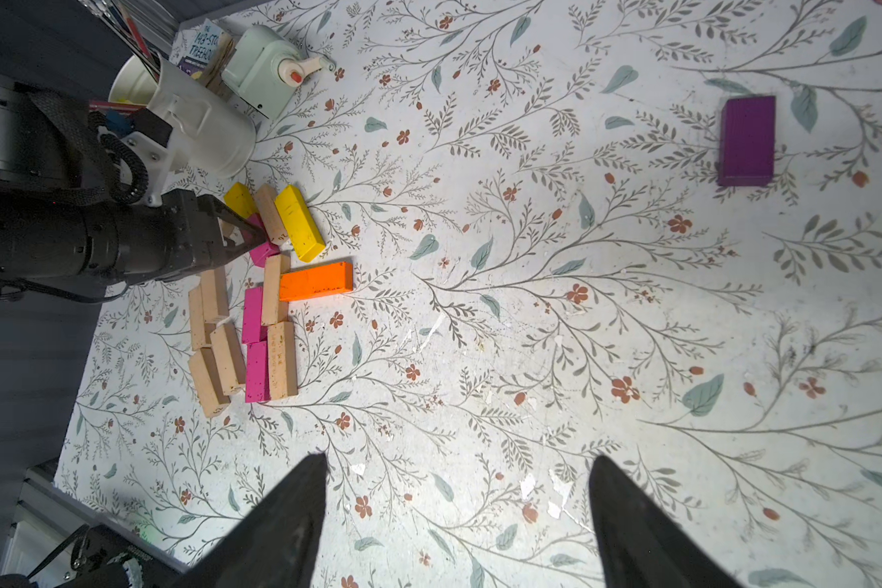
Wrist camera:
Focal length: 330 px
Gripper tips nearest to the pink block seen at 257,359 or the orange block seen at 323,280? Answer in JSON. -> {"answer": "orange block"}
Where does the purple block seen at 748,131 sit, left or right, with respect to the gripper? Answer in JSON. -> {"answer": "right"}
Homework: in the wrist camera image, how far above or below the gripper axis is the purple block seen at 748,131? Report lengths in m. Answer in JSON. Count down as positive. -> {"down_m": -0.072}
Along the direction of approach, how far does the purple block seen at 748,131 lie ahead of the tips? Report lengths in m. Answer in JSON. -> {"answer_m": 0.203}
